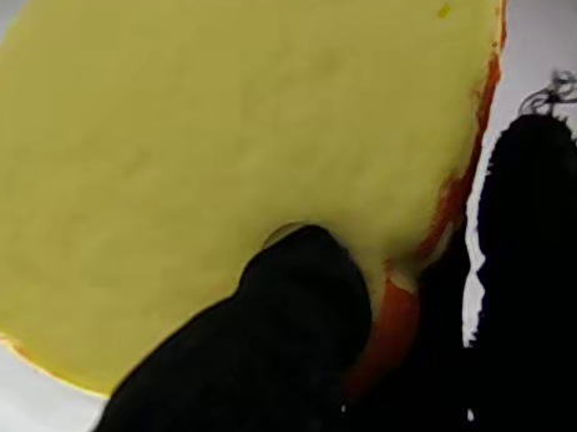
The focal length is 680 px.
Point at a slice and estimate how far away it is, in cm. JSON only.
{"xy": [236, 90], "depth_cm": 11.8}
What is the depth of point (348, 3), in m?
0.117
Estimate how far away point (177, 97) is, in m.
0.119
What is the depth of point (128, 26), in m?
0.121
